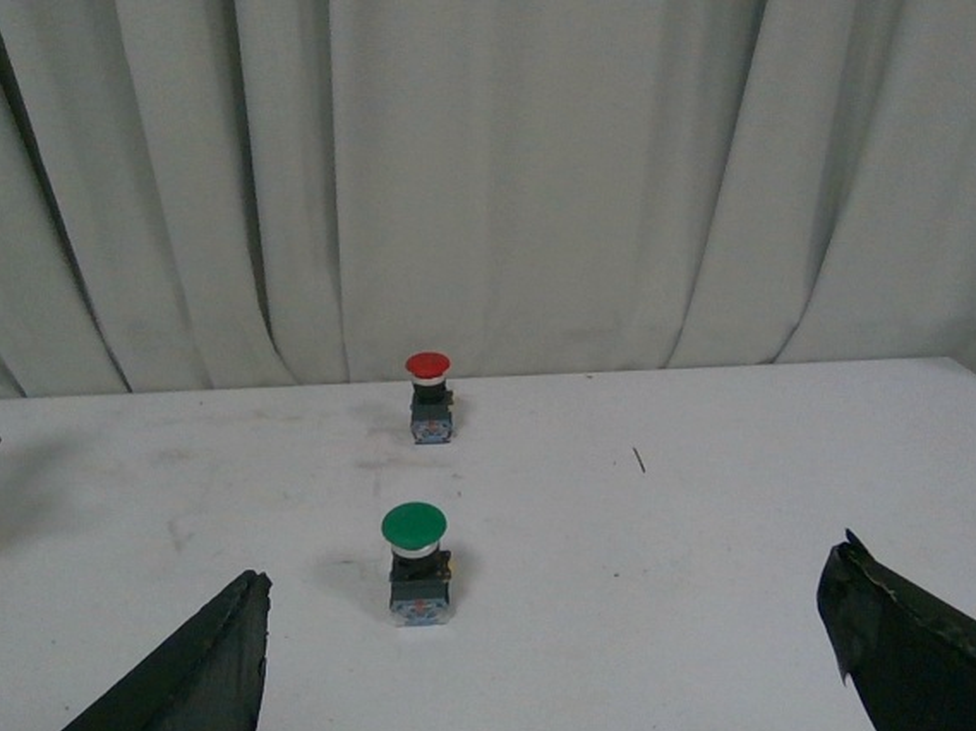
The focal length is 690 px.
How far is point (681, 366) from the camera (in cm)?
71.0
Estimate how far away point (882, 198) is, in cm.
59.7
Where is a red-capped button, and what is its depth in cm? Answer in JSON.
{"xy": [426, 364], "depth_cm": 58.2}
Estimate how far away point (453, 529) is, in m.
0.51
